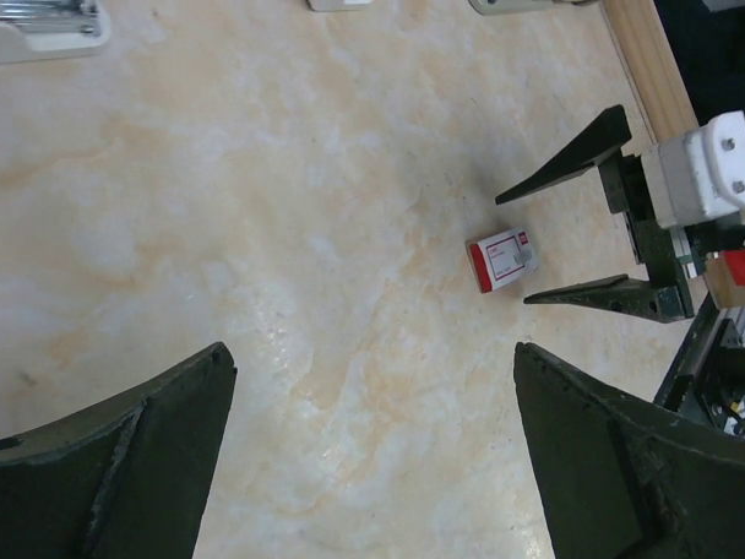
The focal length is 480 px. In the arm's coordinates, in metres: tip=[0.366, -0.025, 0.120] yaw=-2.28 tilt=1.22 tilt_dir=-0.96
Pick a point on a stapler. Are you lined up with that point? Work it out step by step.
Stapler: at (12, 30)
Going straight down, the gripper lands at: (250, 382)
Offset right in the image: about -0.116 m
Offset up in the image: about 0.128 m
Image right, in the arm's axes = (cos(yaw), sin(yaw)) = (cos(-2.28), sin(-2.28)) = (-0.651, -0.759)
Image up, in the arm's axes = (-sin(yaw), cos(yaw)) = (0.759, -0.651)
Move = offset right * image right + offset up * image up = -0.116 * (-0.651, -0.759) + 0.128 * (0.759, -0.651) = (0.173, 0.005) m
Goal = tip + move = (0.366, -0.025) + (0.173, 0.005) = (0.539, -0.020) m
Distance to move = sqrt(0.173^2 + 0.005^2) = 0.173 m
Lined up (within 0.02 m)? 0.173 >= 0.02, so no
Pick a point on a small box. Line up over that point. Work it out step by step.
Small box: at (505, 256)
Going straight down, the gripper lands at: (250, 382)
Offset right in the image: about 0.196 m
Offset up in the image: about 0.106 m
Image right, in the arm's axes = (cos(yaw), sin(yaw)) = (cos(-2.28), sin(-2.28)) = (-0.651, -0.759)
Image up, in the arm's axes = (-sin(yaw), cos(yaw)) = (0.759, -0.651)
Move = offset right * image right + offset up * image up = 0.196 * (-0.651, -0.759) + 0.106 * (0.759, -0.651) = (-0.047, -0.218) m
Goal = tip + move = (0.366, -0.025) + (-0.047, -0.218) = (0.319, -0.243) m
Distance to move = sqrt((-0.047)^2 + (-0.218)^2) = 0.223 m
Lined up already (within 0.02 m)? 0.223 >= 0.02, so no
